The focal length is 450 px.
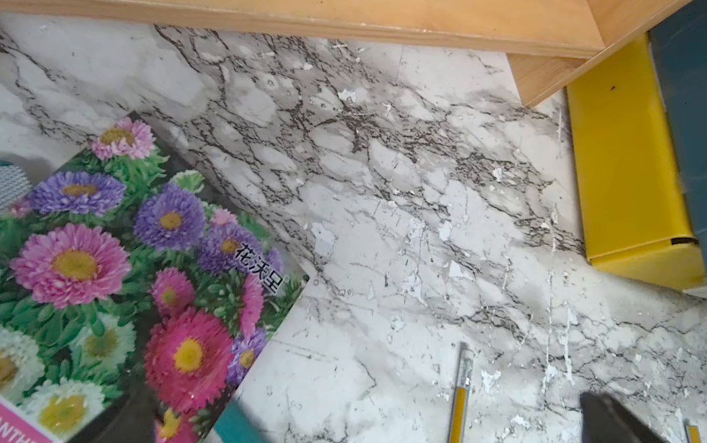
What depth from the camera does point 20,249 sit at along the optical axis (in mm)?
172

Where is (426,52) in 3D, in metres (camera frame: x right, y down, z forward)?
(0.053, -0.116, 0.311)

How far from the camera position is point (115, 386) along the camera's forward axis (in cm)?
17.6

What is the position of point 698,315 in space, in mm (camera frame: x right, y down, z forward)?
(271, 67, 354)

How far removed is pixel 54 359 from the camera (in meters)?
0.169

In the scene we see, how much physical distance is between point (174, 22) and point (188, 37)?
0.074m

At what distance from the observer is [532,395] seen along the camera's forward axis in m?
0.275

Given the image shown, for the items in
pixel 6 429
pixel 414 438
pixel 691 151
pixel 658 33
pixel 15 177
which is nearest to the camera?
pixel 6 429

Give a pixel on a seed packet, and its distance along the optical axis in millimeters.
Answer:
[67,281], 176 millimeters

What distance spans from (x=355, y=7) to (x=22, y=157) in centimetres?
16.0

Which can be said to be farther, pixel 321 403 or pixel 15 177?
pixel 321 403

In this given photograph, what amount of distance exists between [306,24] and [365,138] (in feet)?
0.308

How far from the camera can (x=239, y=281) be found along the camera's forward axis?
207 mm

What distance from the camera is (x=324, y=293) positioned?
239mm

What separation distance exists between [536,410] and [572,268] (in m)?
0.095

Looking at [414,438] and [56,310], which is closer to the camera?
[56,310]

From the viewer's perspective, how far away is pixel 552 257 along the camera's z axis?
1.017 feet

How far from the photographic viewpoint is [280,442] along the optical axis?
8.43 inches
